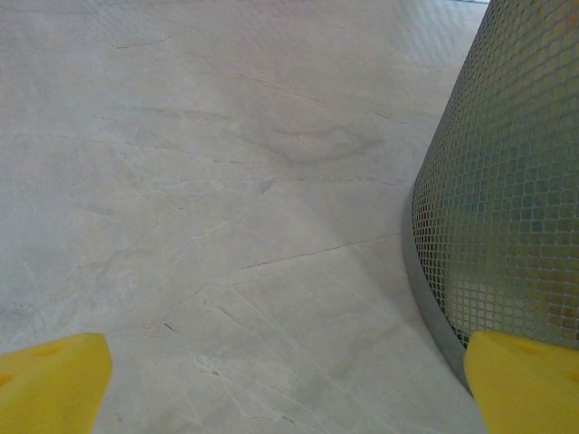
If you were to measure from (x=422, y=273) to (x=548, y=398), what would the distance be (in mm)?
90

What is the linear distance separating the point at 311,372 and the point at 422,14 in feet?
1.171

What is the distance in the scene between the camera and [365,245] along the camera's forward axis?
178 millimetres

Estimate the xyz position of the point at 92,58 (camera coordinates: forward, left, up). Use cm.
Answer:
(25.9, 14.1, 11.8)

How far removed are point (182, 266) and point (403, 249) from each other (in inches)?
4.24

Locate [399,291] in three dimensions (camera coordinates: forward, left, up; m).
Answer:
(0.163, -0.053, -0.034)

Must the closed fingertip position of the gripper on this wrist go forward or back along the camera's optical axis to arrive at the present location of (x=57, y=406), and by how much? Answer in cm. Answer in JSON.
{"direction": "back", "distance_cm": 1.9}

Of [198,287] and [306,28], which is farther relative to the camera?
[306,28]

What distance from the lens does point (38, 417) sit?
0.068 meters

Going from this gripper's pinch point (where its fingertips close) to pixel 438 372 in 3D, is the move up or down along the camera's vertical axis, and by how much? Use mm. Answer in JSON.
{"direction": "down", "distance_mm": 28}

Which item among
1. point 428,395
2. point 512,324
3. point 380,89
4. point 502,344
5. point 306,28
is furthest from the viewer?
point 306,28

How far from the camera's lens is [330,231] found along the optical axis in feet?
0.595

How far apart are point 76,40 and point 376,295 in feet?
0.948

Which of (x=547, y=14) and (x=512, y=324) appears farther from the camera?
(x=512, y=324)

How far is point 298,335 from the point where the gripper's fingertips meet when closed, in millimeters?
57

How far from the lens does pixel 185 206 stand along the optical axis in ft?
0.603

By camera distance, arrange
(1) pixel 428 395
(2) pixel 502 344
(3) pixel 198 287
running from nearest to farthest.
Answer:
(2) pixel 502 344, (1) pixel 428 395, (3) pixel 198 287

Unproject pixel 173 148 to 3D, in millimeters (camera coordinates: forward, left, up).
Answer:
(209, 65, 41)

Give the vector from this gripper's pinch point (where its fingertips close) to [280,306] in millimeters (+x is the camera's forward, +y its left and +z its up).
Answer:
(63, 3, -3)

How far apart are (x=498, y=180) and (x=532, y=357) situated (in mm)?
57

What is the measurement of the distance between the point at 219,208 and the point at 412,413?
125 millimetres

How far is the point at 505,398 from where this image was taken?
78 mm

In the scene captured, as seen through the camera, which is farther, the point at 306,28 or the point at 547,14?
the point at 306,28

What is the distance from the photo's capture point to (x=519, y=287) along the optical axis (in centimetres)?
10.6

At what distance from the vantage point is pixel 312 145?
0.720 feet

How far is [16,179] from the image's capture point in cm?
18.6

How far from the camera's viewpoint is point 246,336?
0.146 m
